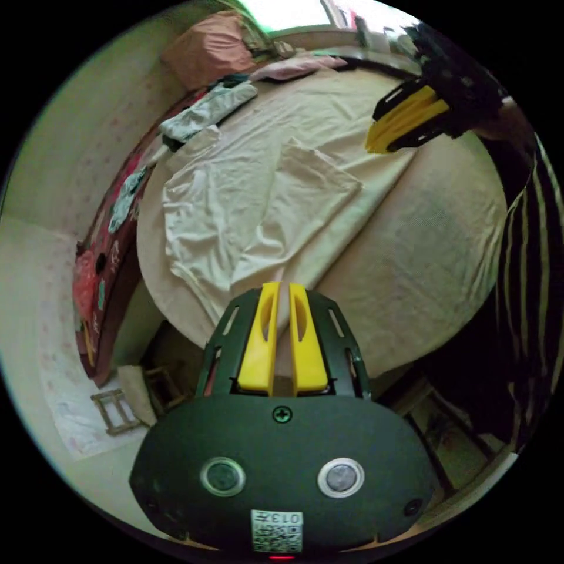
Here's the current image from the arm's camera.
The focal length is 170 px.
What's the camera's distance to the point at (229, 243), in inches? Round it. 9 inches
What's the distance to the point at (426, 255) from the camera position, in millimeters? 158 millimeters
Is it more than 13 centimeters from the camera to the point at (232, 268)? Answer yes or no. Yes
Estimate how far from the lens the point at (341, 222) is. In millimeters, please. 188 millimeters
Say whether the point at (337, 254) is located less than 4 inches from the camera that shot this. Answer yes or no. No
